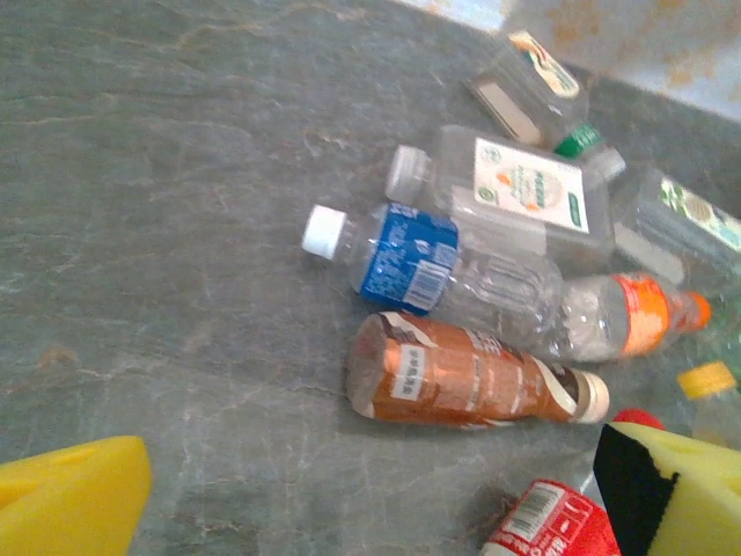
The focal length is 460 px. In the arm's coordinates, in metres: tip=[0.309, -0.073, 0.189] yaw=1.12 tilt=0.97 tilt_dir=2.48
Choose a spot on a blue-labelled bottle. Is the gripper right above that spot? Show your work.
Blue-labelled bottle: pixel (402, 254)
Where the gripper would land: (281, 493)
Offset right in the image ≈ 0.053 m
Offset up in the image ≈ 0.122 m
Image right, in the arm's axes = (cos(yaw), sin(yaw)) = (cos(1.12), sin(1.12)) = (0.436, 0.900)
Image up, in the arm's axes = (-sin(yaw), cos(yaw)) = (-0.900, 0.436)
Move = offset right * image right + offset up * image up = 0.053 * (0.436, 0.900) + 0.122 * (-0.900, 0.436) = (-0.087, 0.101) m
Goal = tip + move = (0.309, -0.073) + (-0.087, 0.101) = (0.222, 0.028) m
Length of the move = sqrt((-0.087)^2 + 0.101^2) = 0.133 m
Lined up (within 0.02 m)? 0.133 >= 0.02, so no
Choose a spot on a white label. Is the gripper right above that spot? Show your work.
White label: pixel (521, 182)
Where the gripper would land: (281, 493)
Offset right in the image ≈ 0.149 m
Offset up in the image ≈ 0.200 m
Image right, in the arm's axes = (cos(yaw), sin(yaw)) = (cos(1.12), sin(1.12)) = (0.436, 0.900)
Image up, in the arm's axes = (-sin(yaw), cos(yaw)) = (-0.900, 0.436)
Move = offset right * image right + offset up * image up = 0.149 * (0.436, 0.900) + 0.200 * (-0.900, 0.436) = (-0.115, 0.221) m
Goal = tip + move = (0.309, -0.073) + (-0.115, 0.221) = (0.194, 0.148) m
Length of the move = sqrt((-0.115)^2 + 0.221^2) = 0.249 m
Lined up (within 0.02 m)? 0.249 >= 0.02, so no
